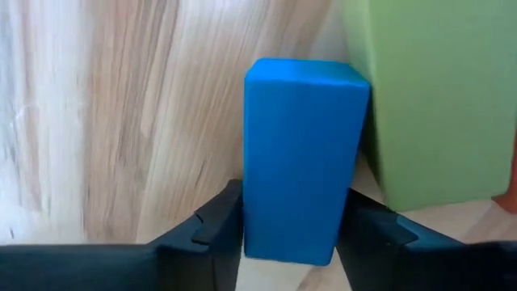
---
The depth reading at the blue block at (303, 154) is 7.3cm.
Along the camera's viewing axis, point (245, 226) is 8.7cm out.
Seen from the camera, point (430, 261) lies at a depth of 4.8cm.
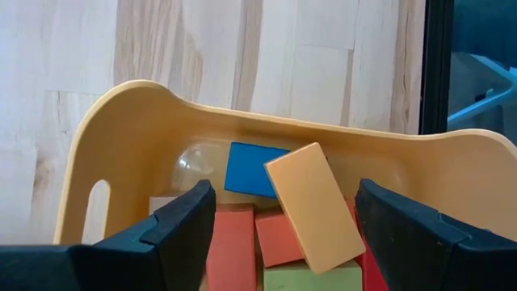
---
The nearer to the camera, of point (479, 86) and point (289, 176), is point (289, 176).
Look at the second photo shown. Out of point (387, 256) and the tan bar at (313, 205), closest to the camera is point (387, 256).
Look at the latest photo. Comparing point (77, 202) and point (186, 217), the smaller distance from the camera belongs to point (186, 217).
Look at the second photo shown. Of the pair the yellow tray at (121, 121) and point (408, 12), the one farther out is point (408, 12).
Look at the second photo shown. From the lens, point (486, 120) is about 20.0cm away.
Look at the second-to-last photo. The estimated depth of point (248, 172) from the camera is 7.8cm.
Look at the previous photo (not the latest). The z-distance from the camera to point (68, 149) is 10.8cm.
